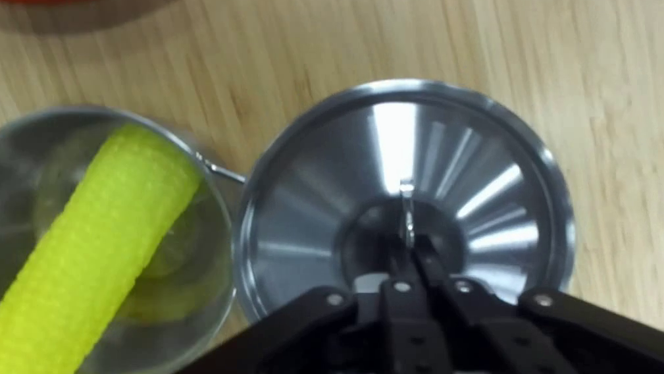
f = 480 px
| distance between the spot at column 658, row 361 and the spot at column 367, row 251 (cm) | 8.8 |
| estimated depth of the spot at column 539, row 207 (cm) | 16.6 |
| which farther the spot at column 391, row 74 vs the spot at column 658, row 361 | spot at column 391, row 74 |
